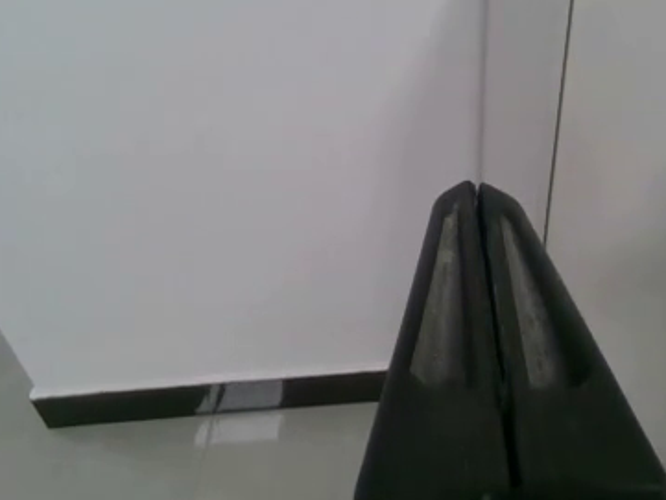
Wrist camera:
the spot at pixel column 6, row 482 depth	0.866 m
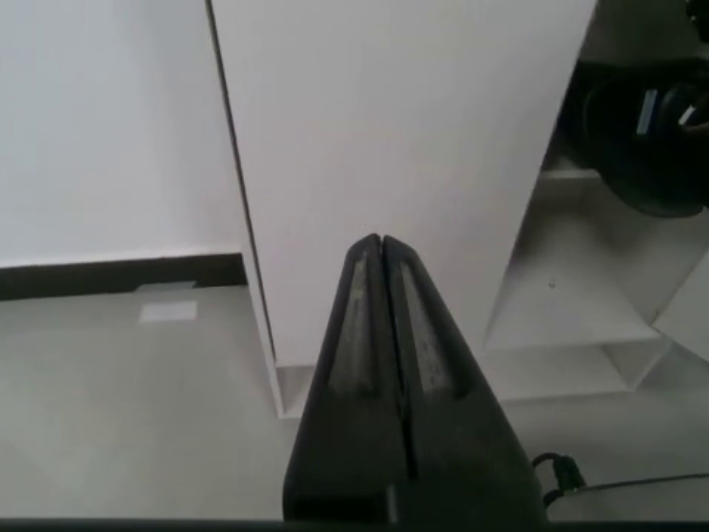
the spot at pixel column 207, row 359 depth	0.638 m
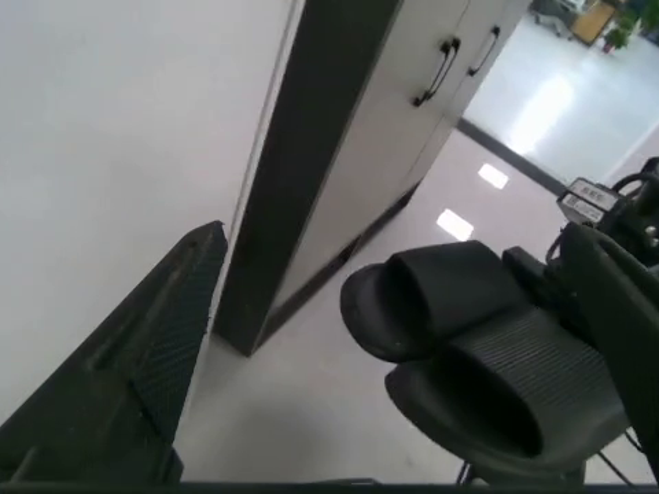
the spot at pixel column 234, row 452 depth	0.761 m
